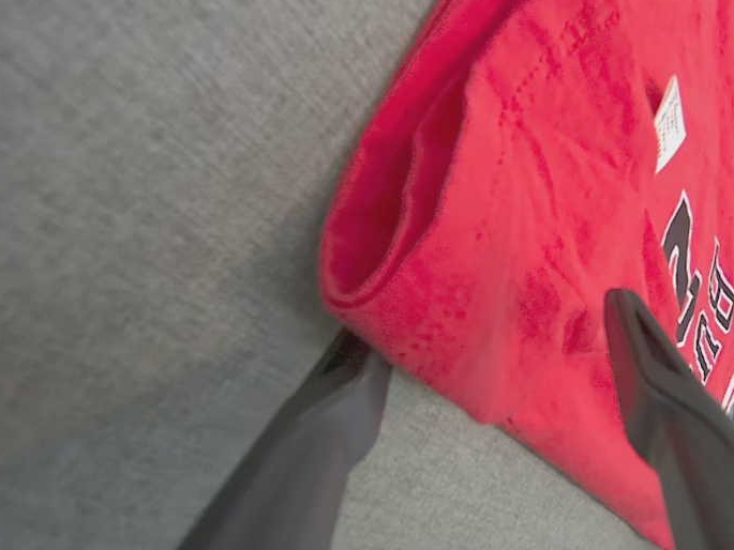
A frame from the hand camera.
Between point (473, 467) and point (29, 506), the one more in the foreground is point (29, 506).
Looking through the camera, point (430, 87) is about 0.094 metres away.
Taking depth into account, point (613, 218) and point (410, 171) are 0.071 metres apart.
